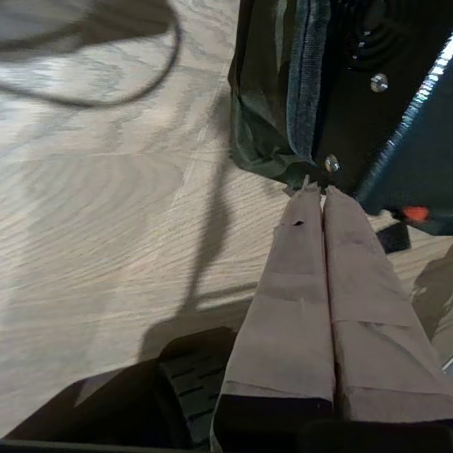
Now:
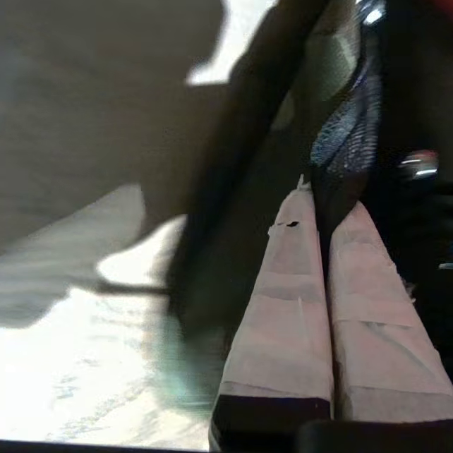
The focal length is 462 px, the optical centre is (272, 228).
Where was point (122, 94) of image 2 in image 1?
out of view
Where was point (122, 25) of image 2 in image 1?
out of view
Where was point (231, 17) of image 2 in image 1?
out of view
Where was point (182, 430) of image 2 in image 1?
[155, 163]
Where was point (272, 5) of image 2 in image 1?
out of view
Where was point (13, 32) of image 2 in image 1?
out of view
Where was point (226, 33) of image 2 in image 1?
out of view
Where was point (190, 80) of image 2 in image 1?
out of view
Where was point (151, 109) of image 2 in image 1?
out of view
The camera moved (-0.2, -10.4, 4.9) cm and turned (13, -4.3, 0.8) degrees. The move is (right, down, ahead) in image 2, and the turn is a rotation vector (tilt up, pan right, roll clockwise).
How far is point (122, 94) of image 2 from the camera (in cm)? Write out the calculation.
Match in image 1: out of view, so can't triangulate
Depth ≈ 19.9 cm
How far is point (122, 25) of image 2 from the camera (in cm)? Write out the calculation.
Match in image 1: out of view, so can't triangulate
Depth ≈ 18.7 cm
